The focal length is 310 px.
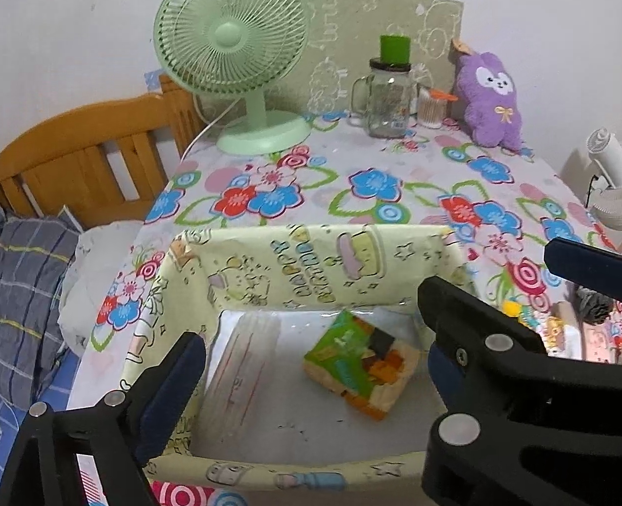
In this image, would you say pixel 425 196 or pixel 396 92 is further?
pixel 396 92

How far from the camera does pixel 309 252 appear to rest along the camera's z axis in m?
0.208

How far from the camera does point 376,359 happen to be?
0.197 metres

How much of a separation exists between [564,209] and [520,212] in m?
0.111

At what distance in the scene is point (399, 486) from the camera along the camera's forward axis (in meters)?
0.094

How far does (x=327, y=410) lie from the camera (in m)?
0.200

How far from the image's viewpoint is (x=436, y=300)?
3.72 inches

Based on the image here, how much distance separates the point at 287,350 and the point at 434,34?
0.640 m

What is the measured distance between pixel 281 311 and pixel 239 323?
3.8 cm

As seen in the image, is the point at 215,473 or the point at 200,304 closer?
the point at 215,473

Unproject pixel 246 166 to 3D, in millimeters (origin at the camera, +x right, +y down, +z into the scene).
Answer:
(-102, -137, 461)

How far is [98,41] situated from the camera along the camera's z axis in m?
0.430

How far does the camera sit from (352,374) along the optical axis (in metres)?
0.191

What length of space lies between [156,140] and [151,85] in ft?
0.460

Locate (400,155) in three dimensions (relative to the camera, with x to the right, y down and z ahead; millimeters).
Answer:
(145, -158, 465)

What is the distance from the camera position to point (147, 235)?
358mm

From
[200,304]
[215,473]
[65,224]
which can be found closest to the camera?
[215,473]

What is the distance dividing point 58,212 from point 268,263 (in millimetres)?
943

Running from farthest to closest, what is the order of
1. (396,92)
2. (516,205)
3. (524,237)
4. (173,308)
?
1. (396,92)
2. (516,205)
3. (524,237)
4. (173,308)

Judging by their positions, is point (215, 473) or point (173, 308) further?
point (173, 308)

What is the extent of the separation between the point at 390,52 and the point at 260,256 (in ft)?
1.364

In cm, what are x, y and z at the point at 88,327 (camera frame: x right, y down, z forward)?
(-34.4, 11.5, 36.8)

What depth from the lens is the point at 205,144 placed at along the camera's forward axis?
0.537m
